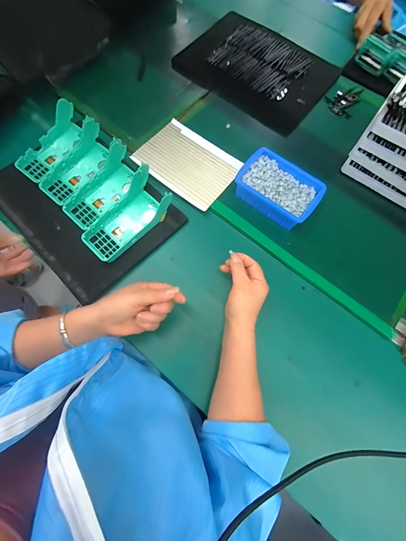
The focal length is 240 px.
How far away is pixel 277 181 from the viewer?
1.504 feet

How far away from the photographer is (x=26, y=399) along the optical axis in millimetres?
194

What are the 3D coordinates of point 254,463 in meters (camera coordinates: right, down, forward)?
(0.064, 0.239, 0.297)

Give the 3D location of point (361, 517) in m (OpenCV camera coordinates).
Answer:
(0.238, 0.373, 0.362)

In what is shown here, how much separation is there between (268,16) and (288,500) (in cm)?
230.8

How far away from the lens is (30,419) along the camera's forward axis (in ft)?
0.63

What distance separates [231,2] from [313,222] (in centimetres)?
134.2

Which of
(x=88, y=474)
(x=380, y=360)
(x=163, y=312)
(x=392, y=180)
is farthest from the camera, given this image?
(x=392, y=180)

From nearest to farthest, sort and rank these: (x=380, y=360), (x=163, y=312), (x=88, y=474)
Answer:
(x=88, y=474), (x=163, y=312), (x=380, y=360)

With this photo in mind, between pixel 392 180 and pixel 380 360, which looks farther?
pixel 392 180

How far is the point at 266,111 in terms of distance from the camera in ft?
1.80

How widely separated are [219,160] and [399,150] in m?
0.34

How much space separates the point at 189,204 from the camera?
46.6 centimetres

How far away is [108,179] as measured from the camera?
492 millimetres

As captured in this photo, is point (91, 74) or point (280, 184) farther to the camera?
point (91, 74)

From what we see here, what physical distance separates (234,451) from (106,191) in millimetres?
499

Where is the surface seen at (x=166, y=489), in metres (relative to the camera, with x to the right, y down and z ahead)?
(-0.033, 0.200, 0.219)

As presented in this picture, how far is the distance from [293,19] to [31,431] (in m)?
2.06

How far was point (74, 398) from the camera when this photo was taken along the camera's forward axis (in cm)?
23.9

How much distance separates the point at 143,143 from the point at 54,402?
49.2 centimetres

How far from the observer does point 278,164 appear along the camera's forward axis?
1.512 feet

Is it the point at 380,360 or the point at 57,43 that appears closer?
the point at 380,360

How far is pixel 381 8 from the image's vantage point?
0.63 metres
